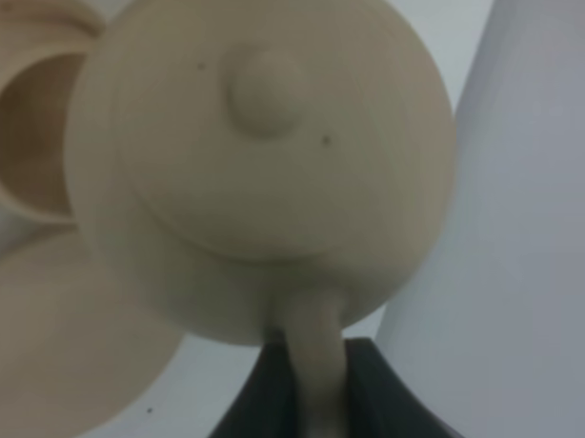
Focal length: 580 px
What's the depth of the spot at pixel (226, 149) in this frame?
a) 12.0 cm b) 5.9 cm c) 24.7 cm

a

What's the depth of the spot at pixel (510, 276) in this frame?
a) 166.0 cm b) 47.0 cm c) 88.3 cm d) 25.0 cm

b

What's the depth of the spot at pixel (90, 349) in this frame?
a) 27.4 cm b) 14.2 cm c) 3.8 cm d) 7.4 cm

a

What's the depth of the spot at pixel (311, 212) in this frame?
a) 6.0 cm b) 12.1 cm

b

